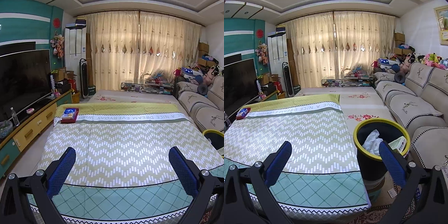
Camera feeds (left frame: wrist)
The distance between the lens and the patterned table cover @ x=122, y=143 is 36.9 cm.
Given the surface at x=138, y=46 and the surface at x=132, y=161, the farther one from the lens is the surface at x=138, y=46.
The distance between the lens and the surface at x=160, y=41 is 233.1 cm.
